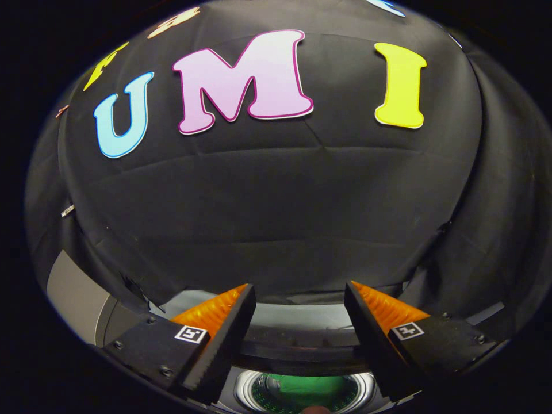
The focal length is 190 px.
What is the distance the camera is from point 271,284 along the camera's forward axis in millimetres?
798

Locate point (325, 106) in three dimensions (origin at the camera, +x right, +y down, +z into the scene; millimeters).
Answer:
(112, -287, 393)

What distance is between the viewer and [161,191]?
0.56 meters

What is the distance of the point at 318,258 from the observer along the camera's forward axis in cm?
67.6

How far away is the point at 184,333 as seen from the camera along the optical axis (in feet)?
0.21

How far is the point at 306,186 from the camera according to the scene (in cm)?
51.8

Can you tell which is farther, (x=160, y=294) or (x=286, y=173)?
(x=160, y=294)

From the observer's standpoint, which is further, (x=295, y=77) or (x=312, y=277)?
(x=312, y=277)

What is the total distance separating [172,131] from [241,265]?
0.62 meters

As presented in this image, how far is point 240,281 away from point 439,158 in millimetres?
982

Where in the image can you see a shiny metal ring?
[245, 391]

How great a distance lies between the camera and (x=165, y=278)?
34.45 inches

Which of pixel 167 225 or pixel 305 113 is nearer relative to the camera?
pixel 305 113

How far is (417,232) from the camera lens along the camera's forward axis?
1.889ft

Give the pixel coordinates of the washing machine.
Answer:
[295, 351]

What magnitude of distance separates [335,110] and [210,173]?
391mm

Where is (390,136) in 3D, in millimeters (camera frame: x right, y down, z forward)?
(305, -228, 413)

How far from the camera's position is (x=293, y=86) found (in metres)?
0.37

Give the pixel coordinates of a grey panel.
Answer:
[74,293]

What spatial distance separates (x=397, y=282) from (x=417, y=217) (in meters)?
0.51
